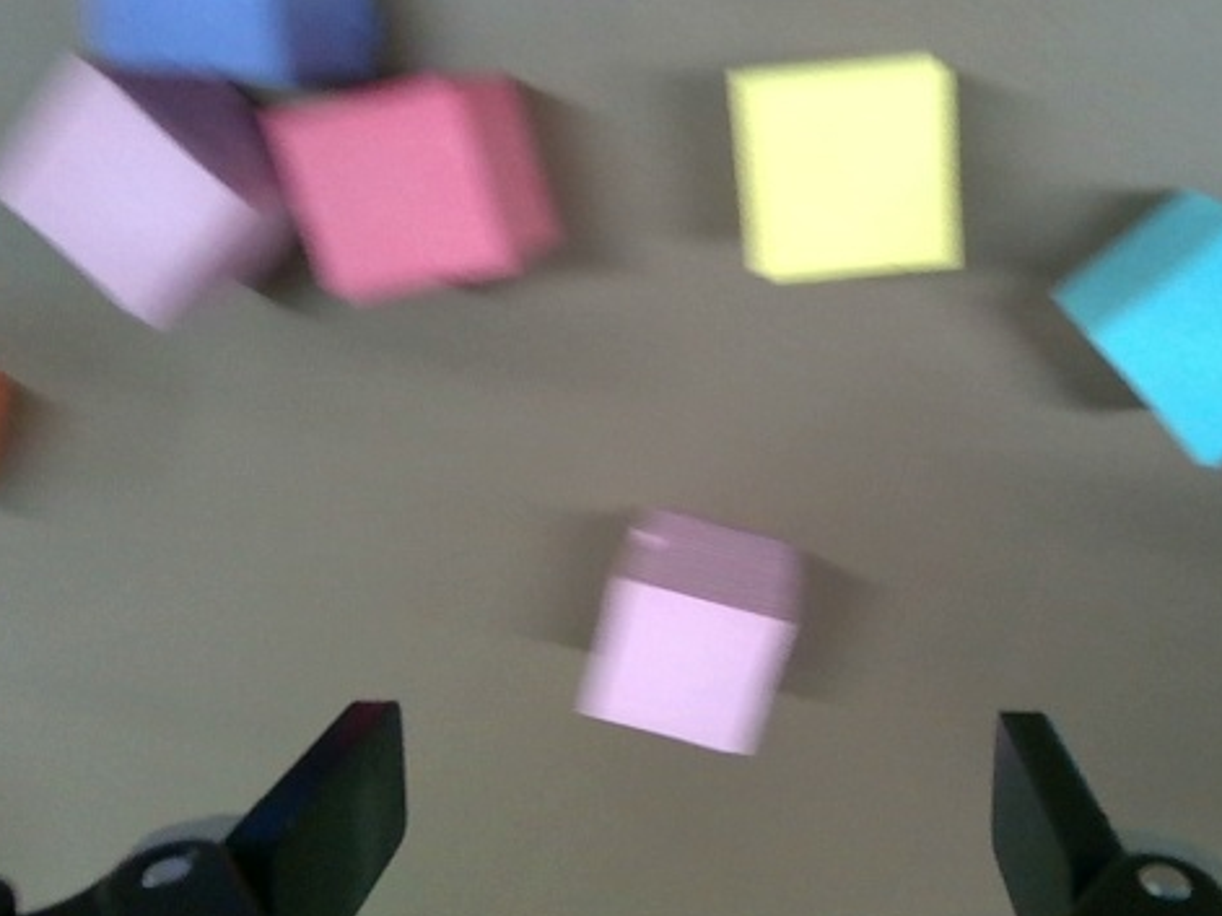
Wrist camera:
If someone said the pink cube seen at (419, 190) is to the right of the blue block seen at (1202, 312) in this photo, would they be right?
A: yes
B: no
B
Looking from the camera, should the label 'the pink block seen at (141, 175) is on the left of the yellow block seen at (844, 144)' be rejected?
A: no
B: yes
A
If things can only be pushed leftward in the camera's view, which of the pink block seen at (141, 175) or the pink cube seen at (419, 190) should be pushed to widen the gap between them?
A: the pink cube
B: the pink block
B
